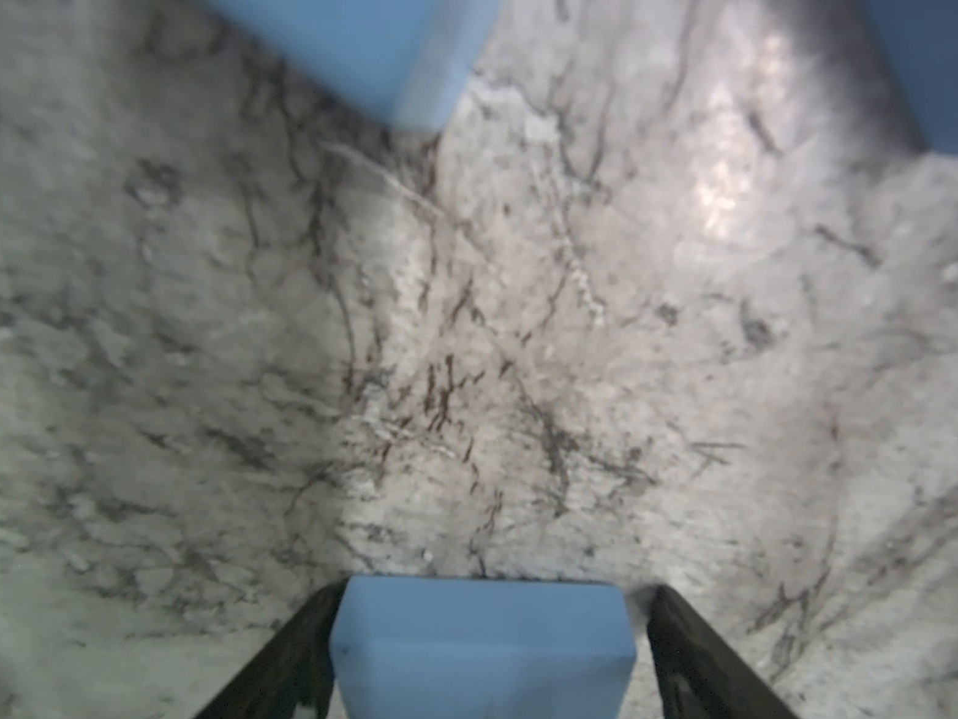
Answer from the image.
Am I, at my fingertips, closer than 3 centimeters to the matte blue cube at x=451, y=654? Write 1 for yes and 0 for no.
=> 1
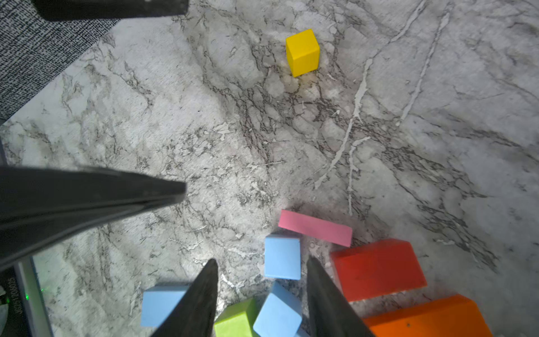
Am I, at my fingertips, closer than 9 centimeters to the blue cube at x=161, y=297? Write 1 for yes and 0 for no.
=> 0
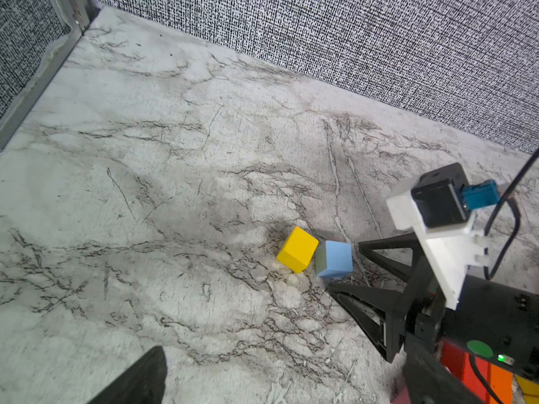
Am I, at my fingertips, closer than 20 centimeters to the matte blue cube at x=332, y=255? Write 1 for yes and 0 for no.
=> 1
